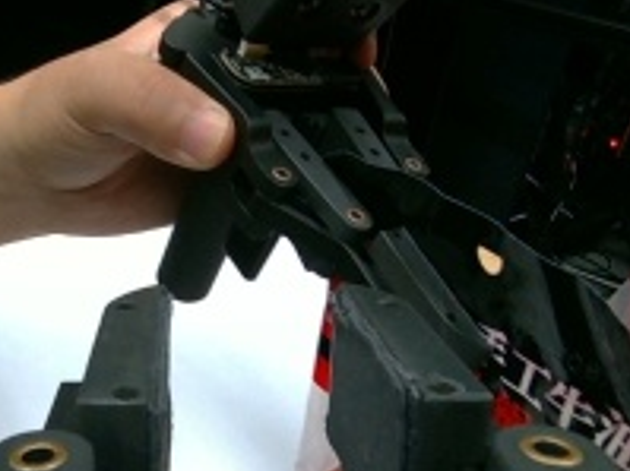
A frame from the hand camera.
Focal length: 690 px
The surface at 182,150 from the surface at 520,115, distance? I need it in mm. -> 1662 mm.
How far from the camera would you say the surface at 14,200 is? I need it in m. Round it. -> 0.26 m.
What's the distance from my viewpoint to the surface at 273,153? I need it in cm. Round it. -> 19 cm.
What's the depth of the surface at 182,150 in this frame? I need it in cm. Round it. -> 19 cm.
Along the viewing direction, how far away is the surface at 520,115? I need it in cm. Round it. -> 175 cm.
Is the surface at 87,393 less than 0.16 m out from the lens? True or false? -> True.
